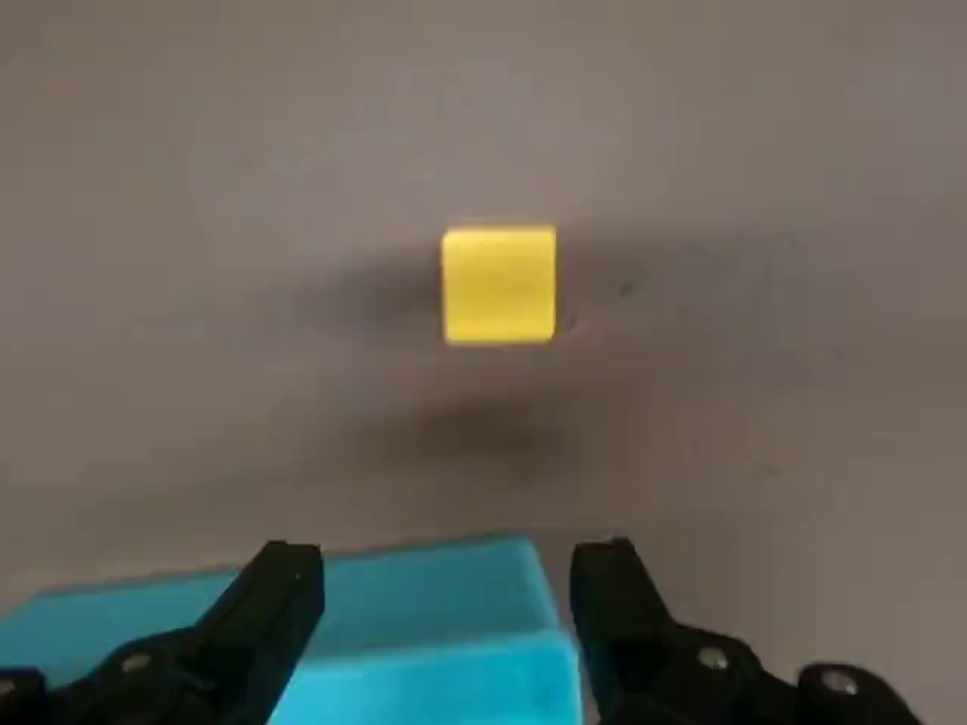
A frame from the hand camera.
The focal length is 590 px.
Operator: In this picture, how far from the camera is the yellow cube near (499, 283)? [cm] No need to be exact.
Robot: 25
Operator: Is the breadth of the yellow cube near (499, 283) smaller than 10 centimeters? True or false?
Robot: True.
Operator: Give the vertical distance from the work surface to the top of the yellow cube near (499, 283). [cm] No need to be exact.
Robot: 5
